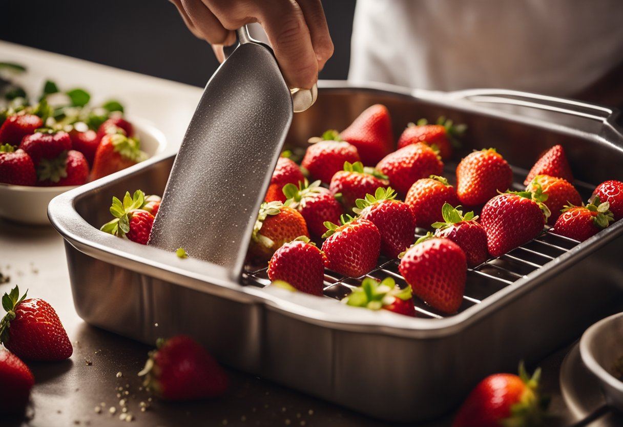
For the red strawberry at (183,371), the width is 3.2 centimetres.
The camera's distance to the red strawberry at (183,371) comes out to 55.4 centimetres.
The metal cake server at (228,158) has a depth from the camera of 60.7 centimetres.
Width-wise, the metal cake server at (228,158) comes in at 5.1 centimetres.
